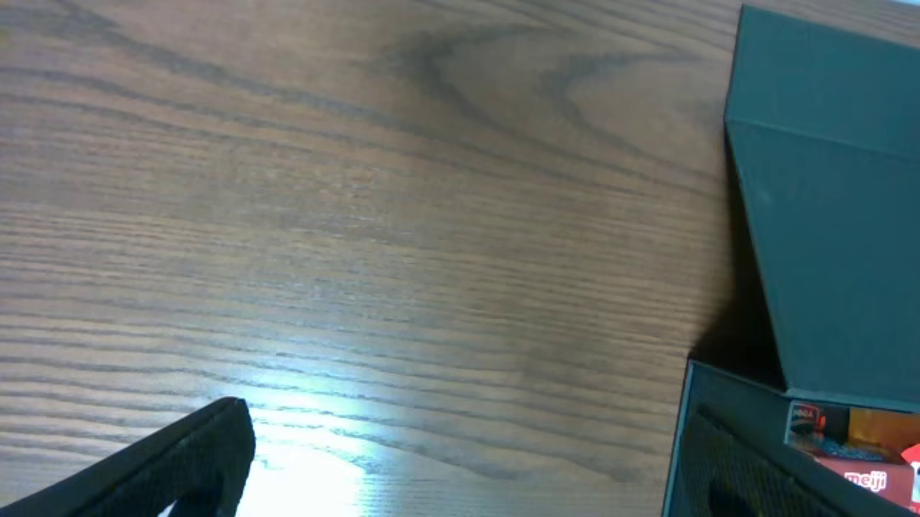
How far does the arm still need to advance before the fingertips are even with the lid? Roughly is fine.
about 0.27 meters
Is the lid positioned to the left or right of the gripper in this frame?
right
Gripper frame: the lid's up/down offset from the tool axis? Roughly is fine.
up: 0.02 meters
